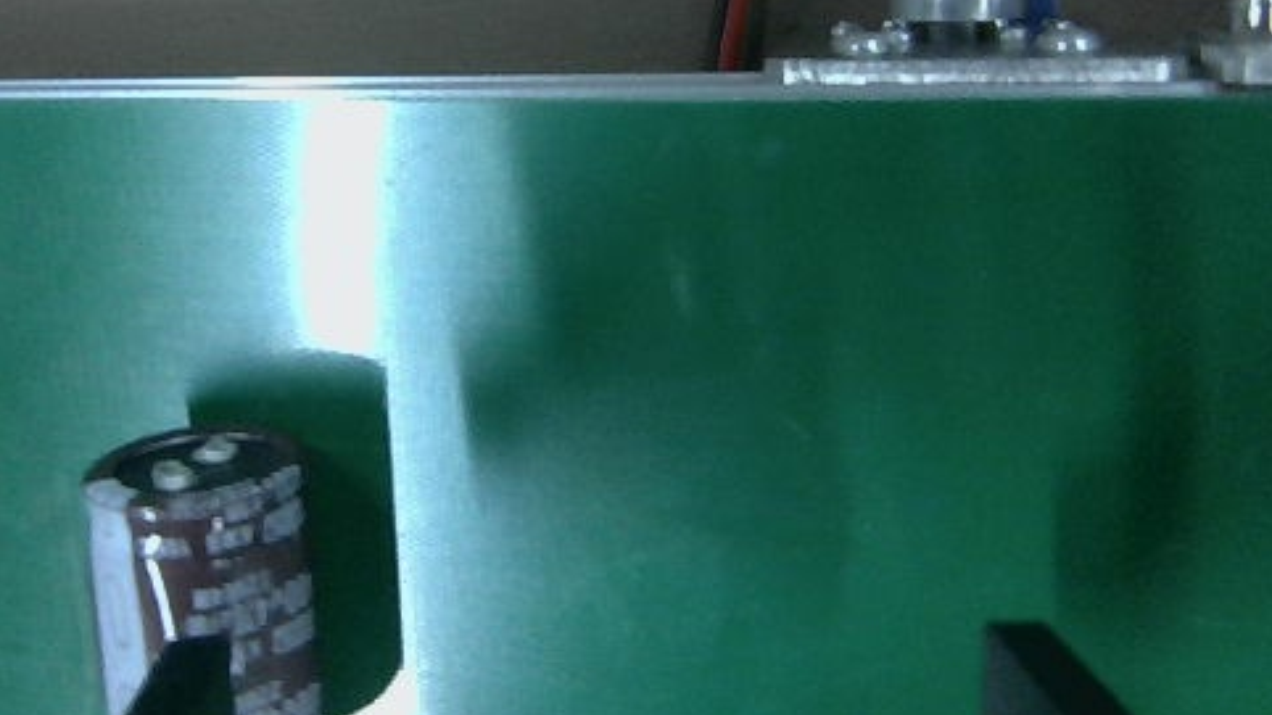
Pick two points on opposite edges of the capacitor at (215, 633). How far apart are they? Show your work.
True size ≈ 3.1 cm
Edges: (101, 644), (314, 625)
Size in pixels = √((314 − 101)² + (644 − 625)²) = 214 px
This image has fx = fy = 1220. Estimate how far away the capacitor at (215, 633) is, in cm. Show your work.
Depth = focal length × true size / size in pixels = 1220 × 3.1 / 214 = 17.7 cm
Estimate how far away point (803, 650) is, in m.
0.170
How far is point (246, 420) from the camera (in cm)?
18.6
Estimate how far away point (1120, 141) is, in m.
0.148
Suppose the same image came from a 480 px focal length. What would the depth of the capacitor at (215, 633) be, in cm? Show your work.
Depth = focal length × true size / size in pixels = 480 × 3.1 / 214 = 7.0 cm
